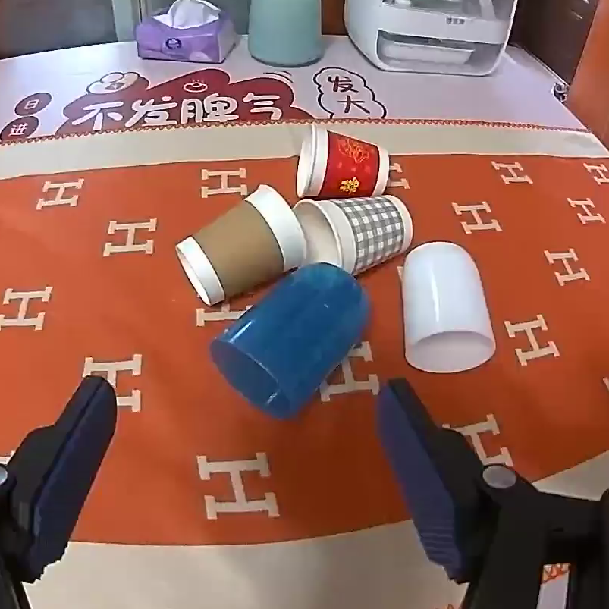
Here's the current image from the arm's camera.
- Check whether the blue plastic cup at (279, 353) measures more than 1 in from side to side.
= yep
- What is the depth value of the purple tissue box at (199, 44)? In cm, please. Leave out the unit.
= 66.3
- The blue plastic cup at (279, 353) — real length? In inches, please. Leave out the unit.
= 4.5
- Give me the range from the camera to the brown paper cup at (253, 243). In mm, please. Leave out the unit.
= 352
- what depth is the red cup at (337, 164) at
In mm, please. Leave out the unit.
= 424
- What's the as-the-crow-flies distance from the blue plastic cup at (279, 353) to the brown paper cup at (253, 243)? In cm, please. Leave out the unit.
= 9.6
